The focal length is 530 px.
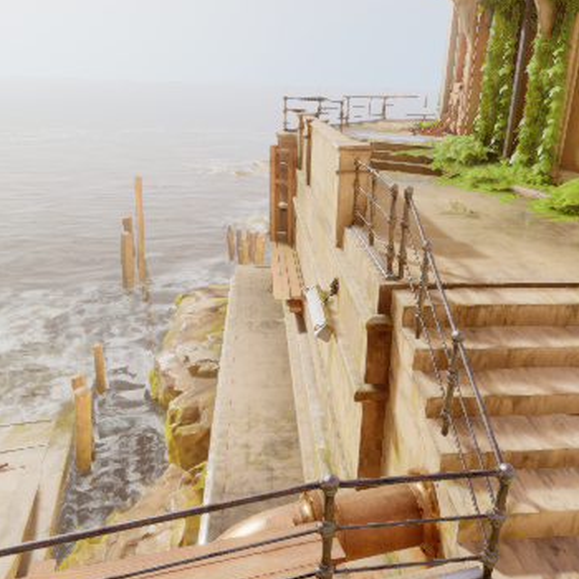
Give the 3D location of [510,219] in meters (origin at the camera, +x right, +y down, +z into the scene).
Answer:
(3.69, -1.18, 8.62)

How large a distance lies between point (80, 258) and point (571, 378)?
103ft

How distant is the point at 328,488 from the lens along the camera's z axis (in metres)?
3.20

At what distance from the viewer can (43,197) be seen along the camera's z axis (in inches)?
1888

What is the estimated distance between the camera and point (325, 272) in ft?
30.7

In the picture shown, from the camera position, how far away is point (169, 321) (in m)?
22.6

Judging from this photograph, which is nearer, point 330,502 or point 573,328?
point 330,502

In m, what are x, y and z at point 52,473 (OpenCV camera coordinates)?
(-5.71, 4.44, 13.24)

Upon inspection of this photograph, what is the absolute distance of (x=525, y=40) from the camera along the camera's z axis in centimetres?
1113

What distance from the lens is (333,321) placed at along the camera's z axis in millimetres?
7580

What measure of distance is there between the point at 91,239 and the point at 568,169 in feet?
105

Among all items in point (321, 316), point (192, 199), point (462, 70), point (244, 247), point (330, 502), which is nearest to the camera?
point (330, 502)

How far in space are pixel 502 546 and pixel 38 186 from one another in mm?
56593

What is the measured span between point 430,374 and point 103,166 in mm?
66430

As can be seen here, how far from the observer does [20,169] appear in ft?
202

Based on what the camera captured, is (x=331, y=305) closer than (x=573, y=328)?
No

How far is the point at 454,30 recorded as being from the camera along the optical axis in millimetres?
16869

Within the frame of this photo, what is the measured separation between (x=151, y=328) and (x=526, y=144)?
1743 centimetres

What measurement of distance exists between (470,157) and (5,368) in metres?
16.5

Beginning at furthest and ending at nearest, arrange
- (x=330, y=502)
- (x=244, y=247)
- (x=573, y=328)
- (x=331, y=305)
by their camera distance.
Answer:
(x=244, y=247)
(x=331, y=305)
(x=573, y=328)
(x=330, y=502)

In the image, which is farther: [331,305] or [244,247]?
[244,247]

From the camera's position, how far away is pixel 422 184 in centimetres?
1146

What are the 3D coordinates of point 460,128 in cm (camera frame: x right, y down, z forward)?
(518, -488, 1557)
